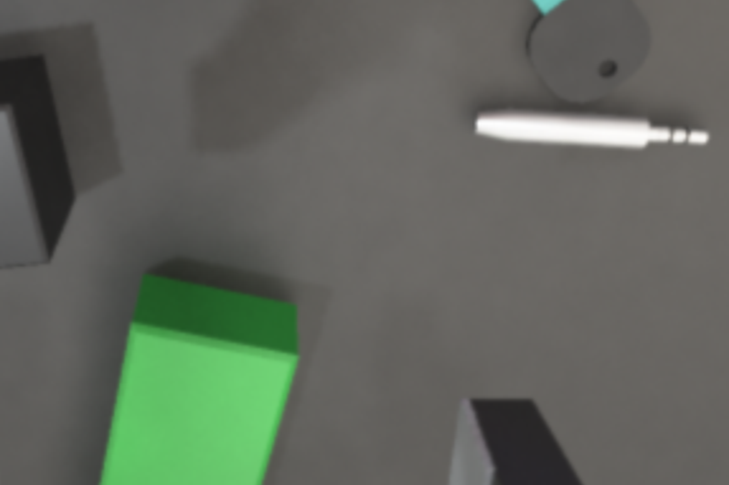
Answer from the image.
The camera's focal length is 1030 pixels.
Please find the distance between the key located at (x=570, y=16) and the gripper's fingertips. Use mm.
Something like 125 mm.
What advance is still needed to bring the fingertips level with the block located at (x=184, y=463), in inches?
Roughly 2.9 in.
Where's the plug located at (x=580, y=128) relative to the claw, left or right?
Right, as far as I can tell.
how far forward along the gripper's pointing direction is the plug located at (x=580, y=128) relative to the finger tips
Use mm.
About 88 mm.
